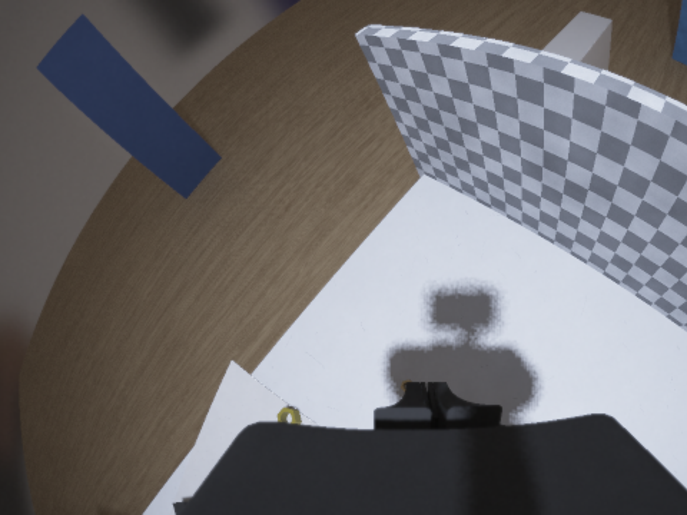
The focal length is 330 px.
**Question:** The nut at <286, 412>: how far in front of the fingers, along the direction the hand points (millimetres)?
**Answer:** Around 212 mm

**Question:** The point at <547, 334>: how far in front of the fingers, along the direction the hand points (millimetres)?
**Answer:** Around 182 mm

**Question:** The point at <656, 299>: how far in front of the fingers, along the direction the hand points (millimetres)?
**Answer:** Around 140 mm

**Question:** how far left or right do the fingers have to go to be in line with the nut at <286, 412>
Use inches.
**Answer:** 5.8 in left

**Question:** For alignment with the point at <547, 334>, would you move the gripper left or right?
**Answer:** Right

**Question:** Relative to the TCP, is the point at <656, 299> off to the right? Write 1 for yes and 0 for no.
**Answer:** 1

